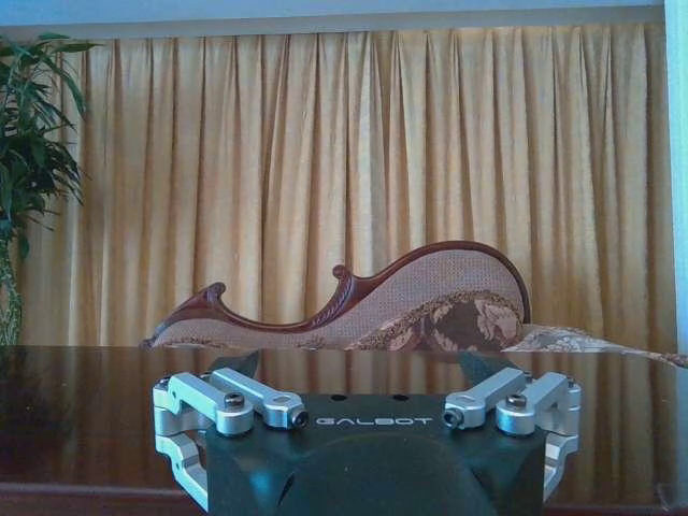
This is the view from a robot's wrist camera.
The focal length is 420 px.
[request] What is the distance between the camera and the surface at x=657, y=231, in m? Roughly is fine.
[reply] Around 2.29 meters.
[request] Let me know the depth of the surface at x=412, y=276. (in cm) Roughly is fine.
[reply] Its depth is about 180 centimeters.
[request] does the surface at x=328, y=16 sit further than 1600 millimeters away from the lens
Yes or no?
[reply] yes
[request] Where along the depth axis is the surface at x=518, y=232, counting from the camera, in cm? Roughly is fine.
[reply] Roughly 233 centimeters.
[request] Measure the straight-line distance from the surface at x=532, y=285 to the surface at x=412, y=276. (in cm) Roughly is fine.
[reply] 92 centimeters or so.
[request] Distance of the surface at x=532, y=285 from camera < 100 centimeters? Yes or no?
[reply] no
